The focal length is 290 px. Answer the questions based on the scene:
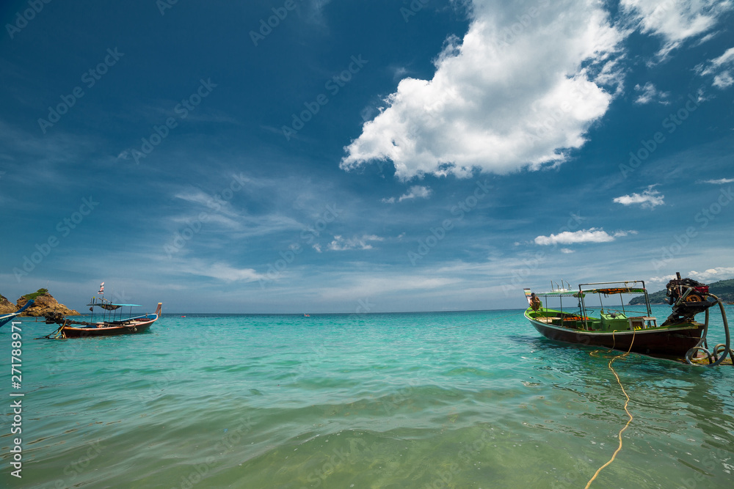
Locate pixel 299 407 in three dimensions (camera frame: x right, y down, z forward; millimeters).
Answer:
(-2070, 4991, 8750)

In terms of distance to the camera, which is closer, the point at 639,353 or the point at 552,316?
the point at 639,353

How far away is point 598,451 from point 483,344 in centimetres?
2039

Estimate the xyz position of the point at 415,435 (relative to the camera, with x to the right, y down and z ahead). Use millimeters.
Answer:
(1129, 4413, 6637)

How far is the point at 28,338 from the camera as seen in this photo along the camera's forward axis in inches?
1341

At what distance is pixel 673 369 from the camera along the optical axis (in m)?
14.0

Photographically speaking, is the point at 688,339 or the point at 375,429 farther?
the point at 688,339

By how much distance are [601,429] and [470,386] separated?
4428 mm

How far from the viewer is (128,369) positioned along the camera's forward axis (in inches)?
595

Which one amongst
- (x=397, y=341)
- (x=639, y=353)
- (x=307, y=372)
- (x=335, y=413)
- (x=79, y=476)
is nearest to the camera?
(x=79, y=476)

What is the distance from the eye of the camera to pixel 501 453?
5.73 m

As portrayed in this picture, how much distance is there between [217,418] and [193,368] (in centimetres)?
932

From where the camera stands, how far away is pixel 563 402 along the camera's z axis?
29.3 feet

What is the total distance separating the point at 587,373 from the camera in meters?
13.2

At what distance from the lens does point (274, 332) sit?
45.8m

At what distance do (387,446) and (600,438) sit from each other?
187 inches

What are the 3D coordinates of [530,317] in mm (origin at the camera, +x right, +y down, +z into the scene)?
(16806, 7478, 29531)

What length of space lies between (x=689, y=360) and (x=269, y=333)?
139ft

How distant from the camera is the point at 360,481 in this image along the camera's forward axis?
4.95m

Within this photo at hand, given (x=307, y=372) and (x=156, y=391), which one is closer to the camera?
(x=156, y=391)

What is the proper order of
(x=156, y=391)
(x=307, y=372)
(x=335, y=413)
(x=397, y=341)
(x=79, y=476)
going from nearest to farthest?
(x=79, y=476), (x=335, y=413), (x=156, y=391), (x=307, y=372), (x=397, y=341)

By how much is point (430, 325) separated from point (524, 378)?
51.8m

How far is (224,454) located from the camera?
593 cm
